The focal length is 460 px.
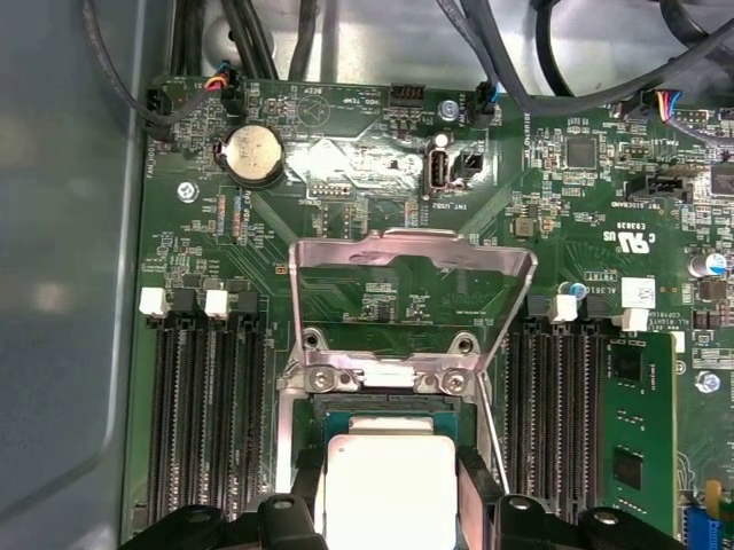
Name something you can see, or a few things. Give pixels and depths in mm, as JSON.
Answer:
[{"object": "cpu cover", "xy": [412, 245], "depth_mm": 166}]

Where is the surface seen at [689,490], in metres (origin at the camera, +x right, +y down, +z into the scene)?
(0.120, 0.078, 0.166)

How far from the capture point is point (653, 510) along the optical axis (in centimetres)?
13.9

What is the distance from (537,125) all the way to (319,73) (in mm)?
89

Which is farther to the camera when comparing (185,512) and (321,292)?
(321,292)

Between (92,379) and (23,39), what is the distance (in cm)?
9.4

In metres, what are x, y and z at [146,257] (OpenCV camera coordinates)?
(-0.078, -0.008, 0.162)

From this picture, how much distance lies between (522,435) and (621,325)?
0.05 metres

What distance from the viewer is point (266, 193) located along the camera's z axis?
6.52 inches

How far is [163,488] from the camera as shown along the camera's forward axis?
0.506ft

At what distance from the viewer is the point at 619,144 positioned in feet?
0.57

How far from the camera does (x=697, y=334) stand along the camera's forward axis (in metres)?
0.17

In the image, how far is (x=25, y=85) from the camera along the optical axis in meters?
0.11

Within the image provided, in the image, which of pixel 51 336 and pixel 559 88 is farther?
pixel 559 88

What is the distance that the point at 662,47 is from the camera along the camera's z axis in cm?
19.2

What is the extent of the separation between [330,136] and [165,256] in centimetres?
7.4

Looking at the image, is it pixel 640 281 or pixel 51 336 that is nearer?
pixel 51 336

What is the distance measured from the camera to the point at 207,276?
0.16 meters
